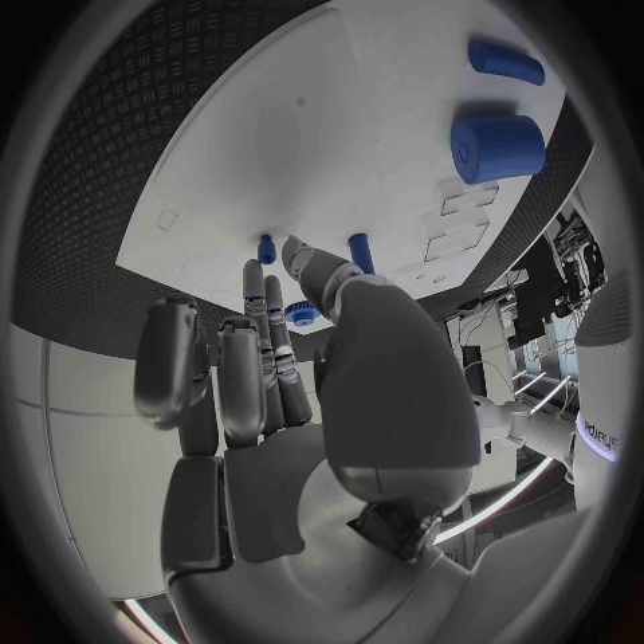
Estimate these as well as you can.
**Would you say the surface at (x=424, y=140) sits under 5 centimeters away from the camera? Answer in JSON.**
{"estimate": false}

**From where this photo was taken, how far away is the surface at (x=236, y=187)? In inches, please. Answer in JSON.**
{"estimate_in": 3.7}

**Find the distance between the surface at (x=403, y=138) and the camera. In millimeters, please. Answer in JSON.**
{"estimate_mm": 77}

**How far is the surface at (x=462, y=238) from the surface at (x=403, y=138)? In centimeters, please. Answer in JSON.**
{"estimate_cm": 11.8}

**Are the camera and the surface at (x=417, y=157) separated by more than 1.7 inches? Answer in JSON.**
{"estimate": true}

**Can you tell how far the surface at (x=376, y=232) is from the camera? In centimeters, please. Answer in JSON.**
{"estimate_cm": 15.3}

